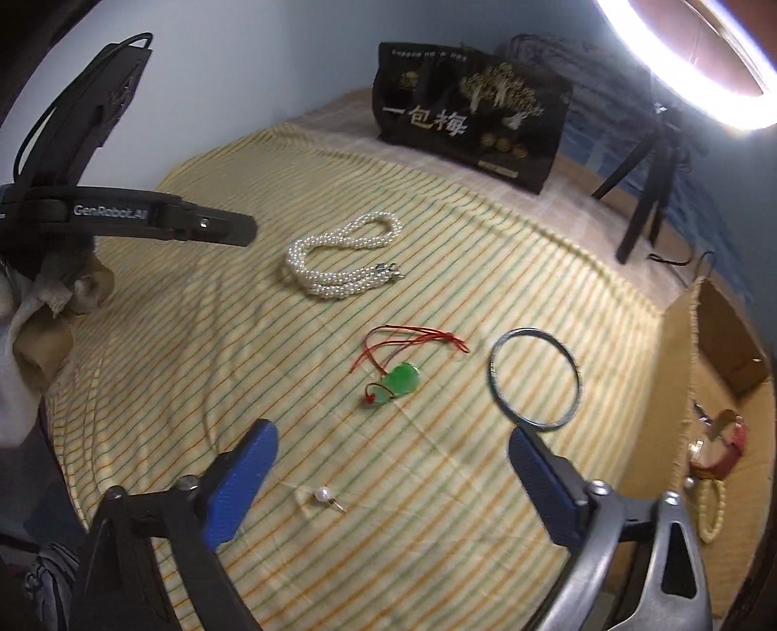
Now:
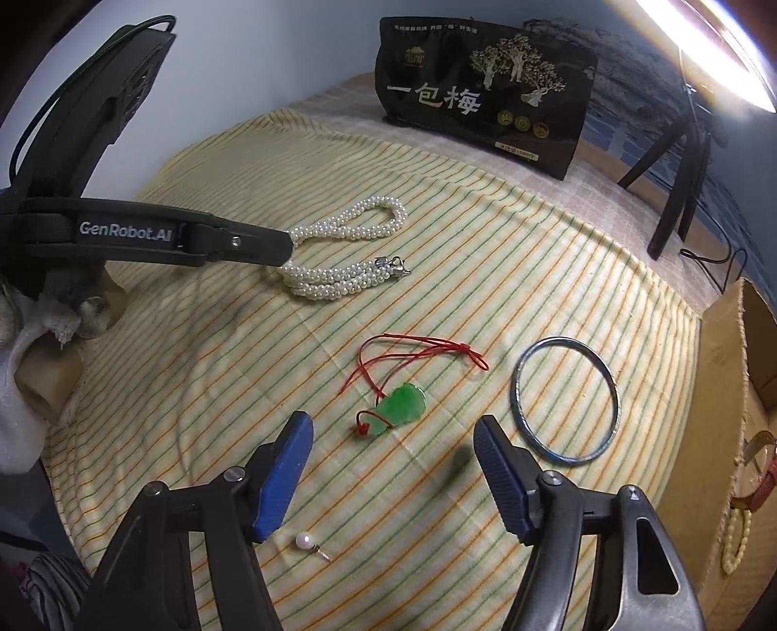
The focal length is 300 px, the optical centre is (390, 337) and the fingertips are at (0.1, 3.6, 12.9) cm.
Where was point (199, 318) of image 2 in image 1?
[222, 313]
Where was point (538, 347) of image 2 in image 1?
[511, 336]
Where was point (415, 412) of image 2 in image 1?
[411, 385]
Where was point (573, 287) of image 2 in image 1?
[542, 288]
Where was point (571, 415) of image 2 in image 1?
[539, 389]
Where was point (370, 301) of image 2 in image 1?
[372, 299]
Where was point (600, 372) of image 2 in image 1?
[564, 356]
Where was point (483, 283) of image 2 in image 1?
[466, 285]
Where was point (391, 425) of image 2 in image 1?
[393, 395]
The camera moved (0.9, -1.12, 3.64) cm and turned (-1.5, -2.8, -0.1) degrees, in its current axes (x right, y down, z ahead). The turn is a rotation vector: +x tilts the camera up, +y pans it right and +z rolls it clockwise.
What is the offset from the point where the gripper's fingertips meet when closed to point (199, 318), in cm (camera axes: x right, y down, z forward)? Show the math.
Same point in image 1: (222, 313)
Lens distortion: too large to triangulate
Depth by eye ≈ 16.5 cm
Right of the camera ≈ -12.4 cm
Down from the camera ≈ -1.3 cm
Offset = (right, down, depth) - fingertips = (-12.4, -1.3, 16.5) - (0.1, 3.6, 12.9) = (-12.5, -4.9, 3.6) cm
Between the fingers? no
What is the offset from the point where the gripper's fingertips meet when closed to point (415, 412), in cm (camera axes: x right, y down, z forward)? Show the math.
Same point in image 1: (411, 385)
Lens distortion: small
Corrected for the turn = (411, 385) rotated by (1.5, 2.8, 0.1) degrees = (426, 377)
Parallax in y = 377 - 412 = -35 px
Pixels from centre = 377 - 337 = 40 px
Depth = (focal length × move down - pixels from centre × move ahead) / parallax = (300 × (-1.12) - 40 × 3.64) / (-35) = (-336 - 145.6) / (-35) = -481.6 / (-35) = 13.8 cm
Right of the camera = (x - centre x) × depth / focal length = (415 - 390) × 13.8 / 300 = 1.1 cm
Down from the camera = (y - centre y) × depth / focal length = (412 - 337) × 13.8 / 300 = 3.5 cm
Offset = (right, down, depth) - fingertips = (1.1, 3.5, 13.8) - (0.1, 3.6, 12.9) = (1.0, -0.1, 0.9) cm
Between the fingers? maybe
